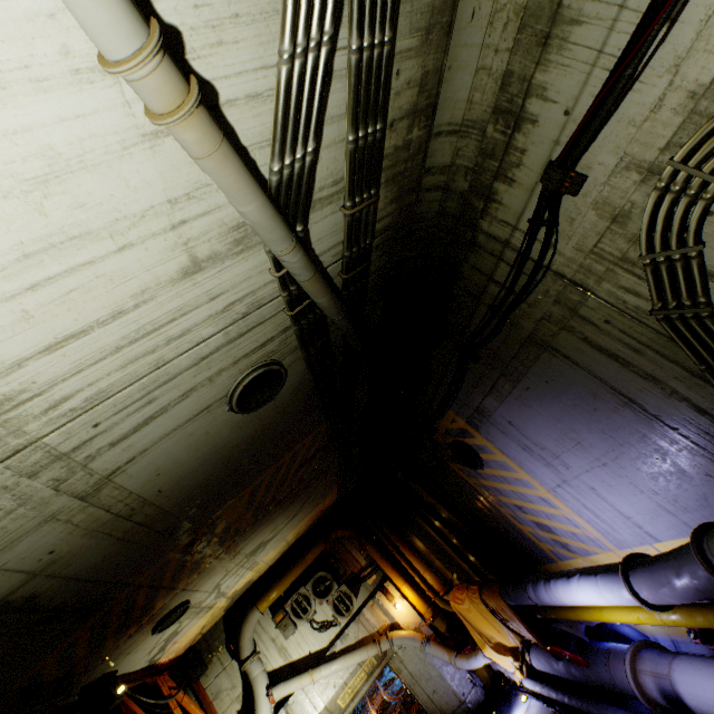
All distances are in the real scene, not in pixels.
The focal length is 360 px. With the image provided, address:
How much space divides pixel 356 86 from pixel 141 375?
2887mm

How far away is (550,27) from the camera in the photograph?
3.00m

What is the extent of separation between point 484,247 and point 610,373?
2197 millimetres

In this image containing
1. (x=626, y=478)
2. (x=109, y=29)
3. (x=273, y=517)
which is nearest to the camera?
(x=109, y=29)

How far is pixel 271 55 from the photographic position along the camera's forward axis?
2.23m

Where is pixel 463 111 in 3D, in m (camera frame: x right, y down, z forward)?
(1.13, -2.60, 3.78)

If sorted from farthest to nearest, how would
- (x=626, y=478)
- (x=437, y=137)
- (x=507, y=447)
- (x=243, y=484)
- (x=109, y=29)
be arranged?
(x=507, y=447) > (x=243, y=484) > (x=626, y=478) > (x=437, y=137) > (x=109, y=29)

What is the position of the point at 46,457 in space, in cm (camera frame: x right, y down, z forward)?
(-252, 82, 289)

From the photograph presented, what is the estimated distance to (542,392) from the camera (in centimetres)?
534

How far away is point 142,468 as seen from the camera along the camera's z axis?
387 centimetres

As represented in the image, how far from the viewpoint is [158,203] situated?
2.30 meters

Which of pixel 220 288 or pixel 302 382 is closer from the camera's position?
pixel 220 288

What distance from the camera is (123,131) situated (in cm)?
193

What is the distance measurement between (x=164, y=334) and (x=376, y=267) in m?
2.80

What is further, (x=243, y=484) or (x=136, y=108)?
(x=243, y=484)

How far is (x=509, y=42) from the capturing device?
325 cm

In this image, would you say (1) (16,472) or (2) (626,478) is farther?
(2) (626,478)

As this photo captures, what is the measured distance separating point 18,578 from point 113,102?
4438mm

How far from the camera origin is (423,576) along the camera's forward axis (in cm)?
1163

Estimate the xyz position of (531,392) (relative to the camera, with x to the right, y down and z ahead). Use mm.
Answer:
(2694, 542, 5508)

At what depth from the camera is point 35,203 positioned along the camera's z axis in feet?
6.09

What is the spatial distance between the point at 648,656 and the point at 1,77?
9.55 m

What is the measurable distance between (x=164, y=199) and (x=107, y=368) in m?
1.40
